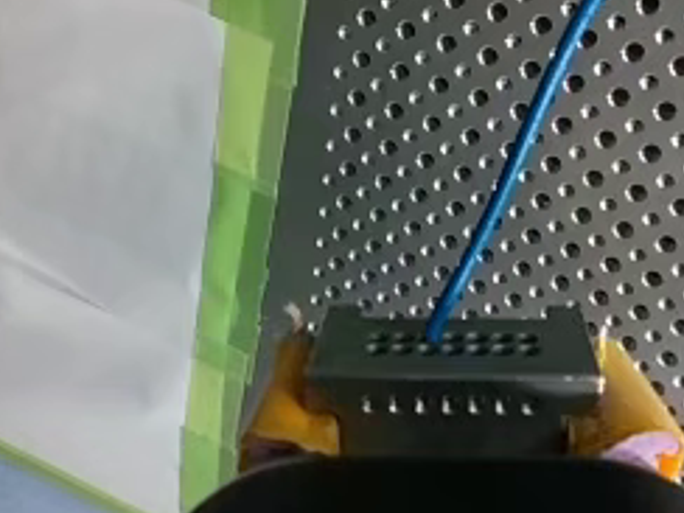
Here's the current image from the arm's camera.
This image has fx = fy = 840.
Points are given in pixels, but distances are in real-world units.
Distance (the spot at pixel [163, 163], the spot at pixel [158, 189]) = 0.8 inches
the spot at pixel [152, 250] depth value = 21.2 inches
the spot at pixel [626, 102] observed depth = 13.6 inches
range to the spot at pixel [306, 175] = 17.6 inches
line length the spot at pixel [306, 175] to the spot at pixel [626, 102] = 6.8 inches
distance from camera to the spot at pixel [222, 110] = 17.8 inches
